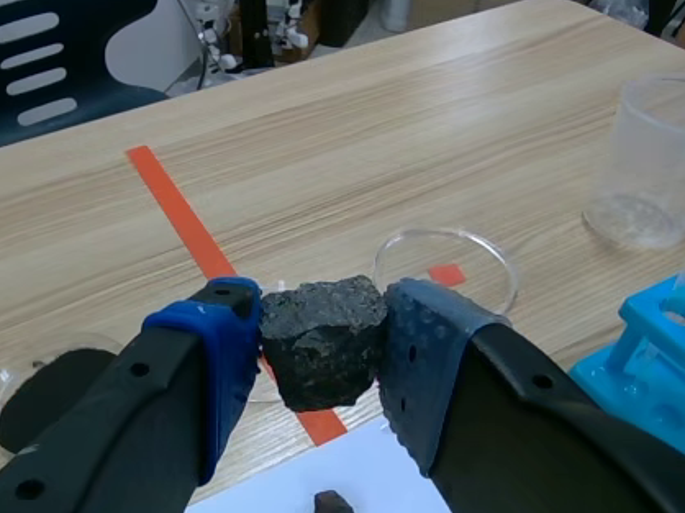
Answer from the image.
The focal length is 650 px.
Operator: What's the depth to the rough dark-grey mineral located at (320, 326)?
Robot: It's 12.9 cm away.
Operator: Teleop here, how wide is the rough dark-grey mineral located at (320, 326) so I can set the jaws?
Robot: Best guess: 2.5 cm.
